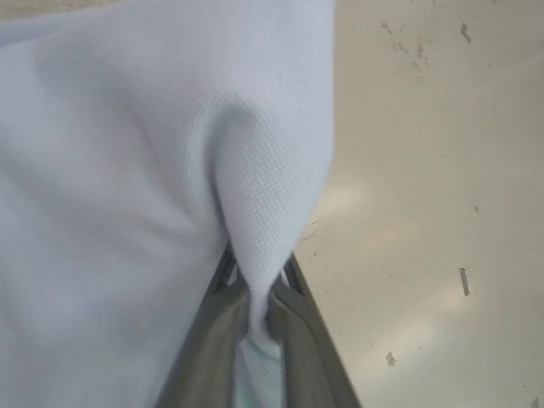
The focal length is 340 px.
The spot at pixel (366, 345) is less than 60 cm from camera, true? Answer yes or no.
Yes.
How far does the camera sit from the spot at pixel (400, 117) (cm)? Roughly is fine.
Somewhere near 34 cm.
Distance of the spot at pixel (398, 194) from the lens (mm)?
Around 334 mm.
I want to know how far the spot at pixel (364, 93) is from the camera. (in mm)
Somewhere near 314 mm.
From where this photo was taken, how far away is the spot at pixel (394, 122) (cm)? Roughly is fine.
I'd estimate 34 cm.
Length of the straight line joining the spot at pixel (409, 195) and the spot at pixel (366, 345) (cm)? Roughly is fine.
About 16 cm.
